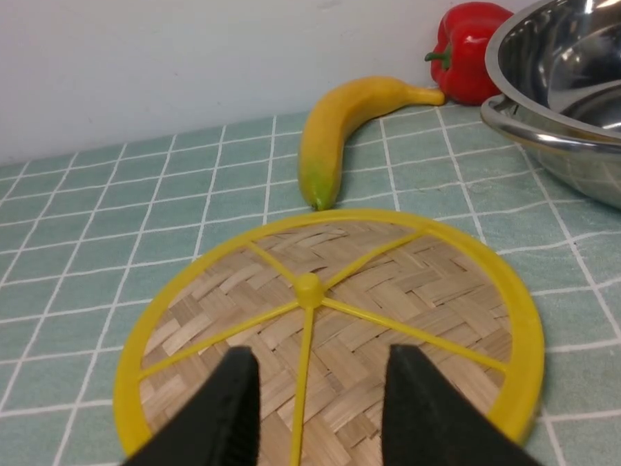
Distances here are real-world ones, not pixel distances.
how far is it the spot at column 4, row 98 to the spot at column 602, row 103
19.3 inches

how far is it the spot at column 170, row 324 to the spot at column 110, row 278
3.9 inches

how far is it the spot at column 361, row 303 to the spot at column 441, row 224
3.8 inches

What is the distance between the camera and the spot at column 361, row 303?
12.2 inches

What depth does the camera see the spot at column 110, row 278 at?
16.5 inches

